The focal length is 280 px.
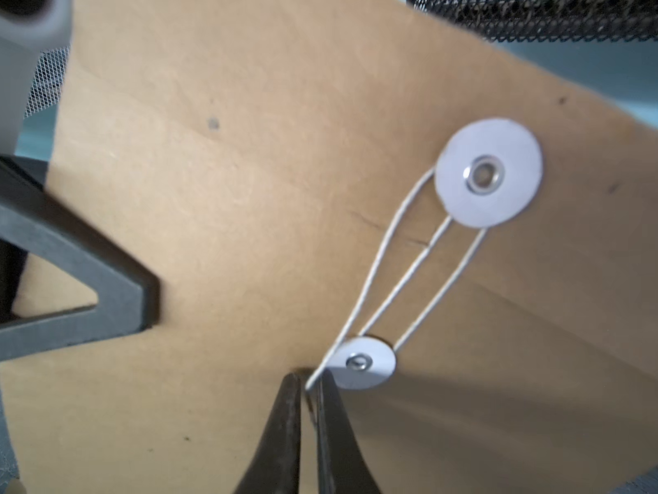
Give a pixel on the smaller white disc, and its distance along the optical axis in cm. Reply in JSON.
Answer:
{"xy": [364, 362], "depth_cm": 8.8}

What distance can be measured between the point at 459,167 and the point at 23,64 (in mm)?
151

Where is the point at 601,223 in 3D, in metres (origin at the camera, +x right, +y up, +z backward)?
(0.066, 0.005, -0.073)

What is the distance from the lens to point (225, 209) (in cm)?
7.5

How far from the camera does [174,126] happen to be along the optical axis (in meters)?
0.07

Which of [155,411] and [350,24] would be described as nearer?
[350,24]

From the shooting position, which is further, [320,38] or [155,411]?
[155,411]

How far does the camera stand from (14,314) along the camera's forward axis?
3.52 inches

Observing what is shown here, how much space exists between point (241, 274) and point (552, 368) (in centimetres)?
9.5

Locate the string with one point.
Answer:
(410, 274)

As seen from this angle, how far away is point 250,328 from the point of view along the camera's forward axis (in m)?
0.09

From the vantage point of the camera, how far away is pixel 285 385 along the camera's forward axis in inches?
3.47

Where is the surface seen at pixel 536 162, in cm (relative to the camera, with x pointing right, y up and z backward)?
(4.7, 1.8, -6.7)

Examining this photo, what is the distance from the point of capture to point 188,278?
81 mm

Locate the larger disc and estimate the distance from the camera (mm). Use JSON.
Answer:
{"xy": [489, 173], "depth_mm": 68}

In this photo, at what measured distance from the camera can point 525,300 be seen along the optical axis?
8.0cm

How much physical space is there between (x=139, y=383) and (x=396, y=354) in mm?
92

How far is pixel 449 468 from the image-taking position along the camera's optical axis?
10.6 centimetres

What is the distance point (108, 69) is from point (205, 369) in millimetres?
89
